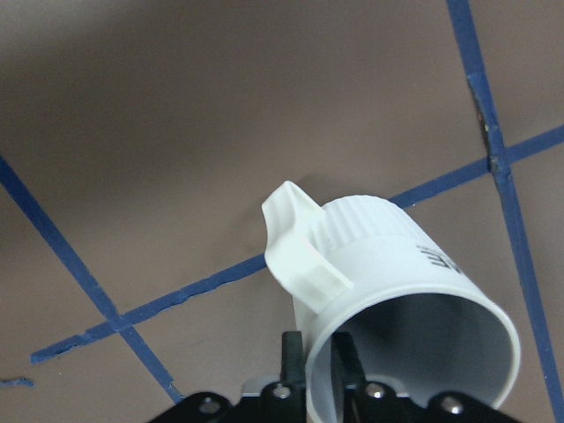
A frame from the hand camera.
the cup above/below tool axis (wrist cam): up: 37 mm
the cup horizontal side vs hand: right
